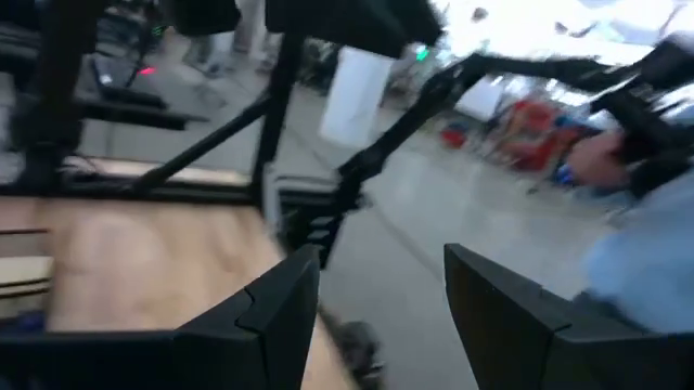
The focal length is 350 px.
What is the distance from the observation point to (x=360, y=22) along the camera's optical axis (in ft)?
0.579

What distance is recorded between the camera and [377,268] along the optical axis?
7.720 feet

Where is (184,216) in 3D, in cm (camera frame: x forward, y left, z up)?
(65.9, 31.1, -3.3)

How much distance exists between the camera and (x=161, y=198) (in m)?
0.672

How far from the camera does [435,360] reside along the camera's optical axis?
174.9 cm

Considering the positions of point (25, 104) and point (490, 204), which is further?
point (490, 204)

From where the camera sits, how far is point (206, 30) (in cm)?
19.8

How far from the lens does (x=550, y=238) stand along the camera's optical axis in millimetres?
3923

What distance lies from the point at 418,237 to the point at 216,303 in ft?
8.266

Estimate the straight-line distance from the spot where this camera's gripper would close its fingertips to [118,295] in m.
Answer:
0.465

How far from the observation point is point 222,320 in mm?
61

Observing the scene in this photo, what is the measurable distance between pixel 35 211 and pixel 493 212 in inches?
166.37

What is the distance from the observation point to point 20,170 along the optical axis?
1.826ft

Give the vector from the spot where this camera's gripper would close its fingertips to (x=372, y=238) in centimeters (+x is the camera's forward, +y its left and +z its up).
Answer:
(260.3, -16.2, -29.1)

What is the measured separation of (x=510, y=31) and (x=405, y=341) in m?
4.049

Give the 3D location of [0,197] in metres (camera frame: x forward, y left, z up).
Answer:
(0.540, 0.541, 0.001)

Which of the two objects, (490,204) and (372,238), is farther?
(490,204)

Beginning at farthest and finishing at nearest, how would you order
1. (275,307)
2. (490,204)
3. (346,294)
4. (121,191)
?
(490,204), (346,294), (121,191), (275,307)

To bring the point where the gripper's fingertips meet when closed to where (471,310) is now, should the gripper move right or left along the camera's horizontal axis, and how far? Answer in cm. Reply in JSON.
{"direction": "right", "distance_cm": 2.0}

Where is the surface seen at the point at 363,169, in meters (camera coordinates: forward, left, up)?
(0.857, -0.033, 0.071)

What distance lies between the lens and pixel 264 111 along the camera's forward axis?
67.5 cm

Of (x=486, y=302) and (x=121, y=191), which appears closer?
(x=486, y=302)

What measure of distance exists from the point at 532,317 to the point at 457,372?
1918 mm

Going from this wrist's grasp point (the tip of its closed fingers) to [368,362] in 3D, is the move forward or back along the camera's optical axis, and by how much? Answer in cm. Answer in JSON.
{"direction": "forward", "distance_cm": 31.5}

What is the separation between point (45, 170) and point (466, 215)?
3.672 m

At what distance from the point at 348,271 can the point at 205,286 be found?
69.05 inches

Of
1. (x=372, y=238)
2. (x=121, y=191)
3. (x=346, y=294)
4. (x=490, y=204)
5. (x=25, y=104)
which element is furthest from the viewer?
(x=490, y=204)
